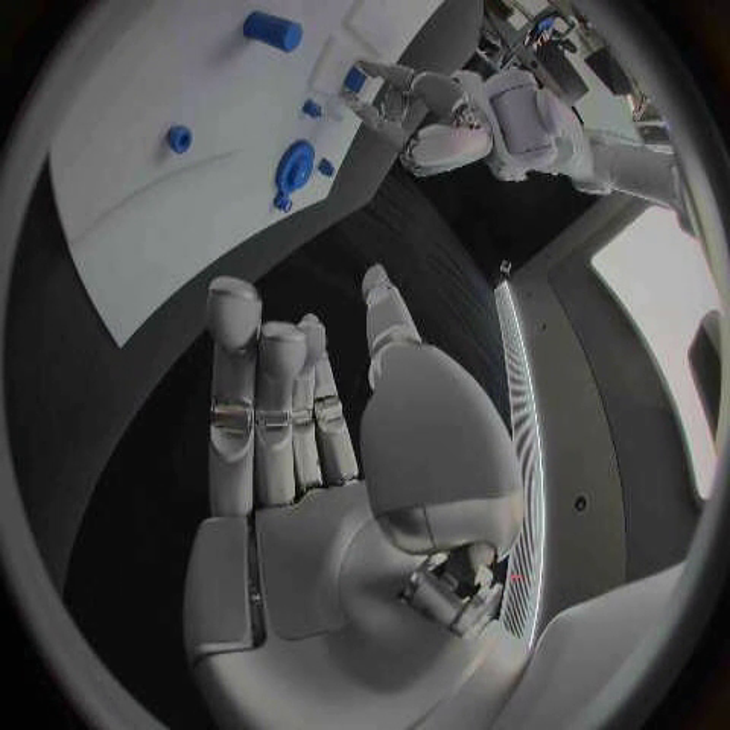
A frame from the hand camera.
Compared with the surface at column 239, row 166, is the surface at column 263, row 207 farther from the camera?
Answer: yes
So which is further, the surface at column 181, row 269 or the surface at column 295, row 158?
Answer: the surface at column 295, row 158
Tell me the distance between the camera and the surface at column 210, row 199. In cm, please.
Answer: 13.6 centimetres
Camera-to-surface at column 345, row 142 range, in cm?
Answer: 27.8 centimetres
